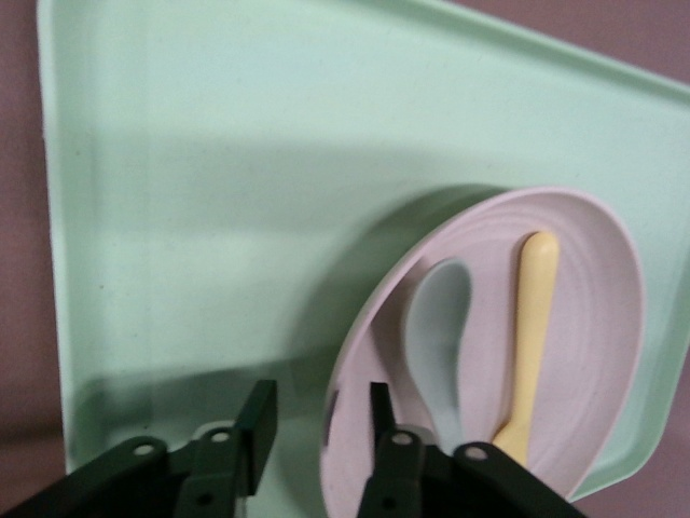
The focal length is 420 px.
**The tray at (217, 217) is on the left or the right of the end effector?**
Left

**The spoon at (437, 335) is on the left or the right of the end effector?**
Right

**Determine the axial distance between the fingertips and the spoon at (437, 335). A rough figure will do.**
About 18 mm

